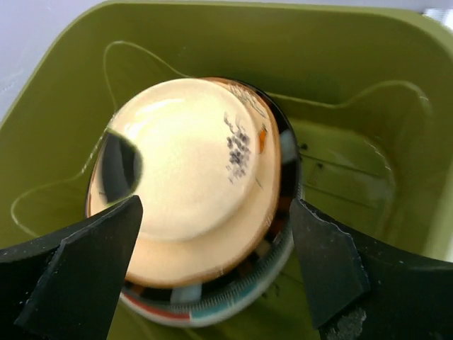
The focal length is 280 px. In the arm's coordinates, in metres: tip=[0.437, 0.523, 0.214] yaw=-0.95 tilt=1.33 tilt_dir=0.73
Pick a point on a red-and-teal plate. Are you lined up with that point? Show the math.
Red-and-teal plate: pixel (213, 312)
Spot straight below the gripper: (253, 231)
Error right in the picture ≈ -0.040 m
Error up in the picture ≈ -0.056 m
Picture right, in the arm's axes = (cos(yaw), sin(yaw)) = (cos(-0.95), sin(-0.95)) = (0.582, -0.813)
Picture up, in the arm's axes = (-sin(yaw), cos(yaw)) = (0.813, 0.582)
Move = error right × picture right + error up × picture up = -0.040 × (0.582, -0.813) + (-0.056) × (0.813, 0.582) = (-0.069, 0.000) m
Goal = tip + move = (0.437, 0.523) + (-0.069, 0.000) = (0.368, 0.523) m
Length of the move = √((-0.069)² + 0.000²) = 0.069 m
Lined up (within 0.02 m)? 0.069 ≥ 0.02, so no
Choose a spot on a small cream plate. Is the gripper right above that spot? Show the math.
Small cream plate: pixel (195, 179)
Spot straight below the gripper: (253, 231)
Error right in the picture ≈ -0.054 m
Error up in the picture ≈ 0.052 m
Picture right, in the arm's axes = (cos(yaw), sin(yaw)) = (cos(-0.95), sin(-0.95)) = (0.582, -0.813)
Picture up, in the arm's axes = (-sin(yaw), cos(yaw)) = (0.813, 0.582)
Move = error right × picture right + error up × picture up = -0.054 × (0.582, -0.813) + 0.052 × (0.813, 0.582) = (0.011, 0.074) m
Goal = tip + move = (0.437, 0.523) + (0.011, 0.074) = (0.448, 0.597) m
Length of the move = √(0.011² + 0.074²) = 0.075 m
Lined up (within 0.02 m)? 0.075 ≥ 0.02, so no
